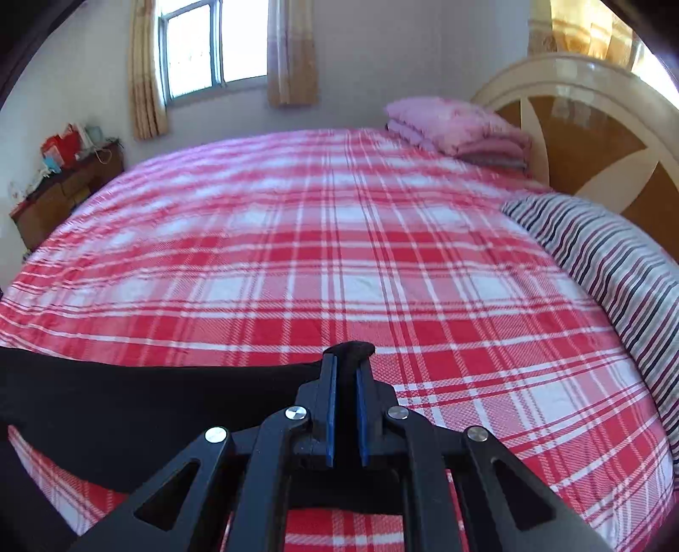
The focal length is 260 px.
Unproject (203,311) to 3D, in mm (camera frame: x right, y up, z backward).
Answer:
(-160, -22, -274)

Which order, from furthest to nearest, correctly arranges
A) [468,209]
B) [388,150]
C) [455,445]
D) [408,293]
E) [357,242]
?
[388,150] → [468,209] → [357,242] → [408,293] → [455,445]

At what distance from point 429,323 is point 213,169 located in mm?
722

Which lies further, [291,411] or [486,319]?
[486,319]

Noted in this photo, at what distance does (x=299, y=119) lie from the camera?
1.624 meters

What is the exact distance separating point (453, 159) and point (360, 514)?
2.783 ft

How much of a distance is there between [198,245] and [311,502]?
14.78 inches

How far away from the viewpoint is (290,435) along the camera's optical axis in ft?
0.227

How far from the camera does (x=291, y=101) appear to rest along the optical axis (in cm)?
144.2

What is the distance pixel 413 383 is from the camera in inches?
8.56

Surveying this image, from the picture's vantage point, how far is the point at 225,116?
5.155ft

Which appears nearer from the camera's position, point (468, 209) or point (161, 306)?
point (161, 306)

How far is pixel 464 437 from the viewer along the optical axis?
0.064m

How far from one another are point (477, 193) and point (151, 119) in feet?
7.796

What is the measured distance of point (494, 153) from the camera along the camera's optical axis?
67.2 cm

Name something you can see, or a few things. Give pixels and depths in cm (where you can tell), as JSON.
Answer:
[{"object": "headboard", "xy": [594, 128]}, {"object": "bed", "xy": [340, 238], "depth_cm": 37.3}, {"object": "striped pillow", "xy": [603, 263]}, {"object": "pants", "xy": [127, 404]}]

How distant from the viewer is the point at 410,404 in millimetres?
203

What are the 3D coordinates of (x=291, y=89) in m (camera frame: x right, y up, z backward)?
(-0.342, 1.386, -1.378)
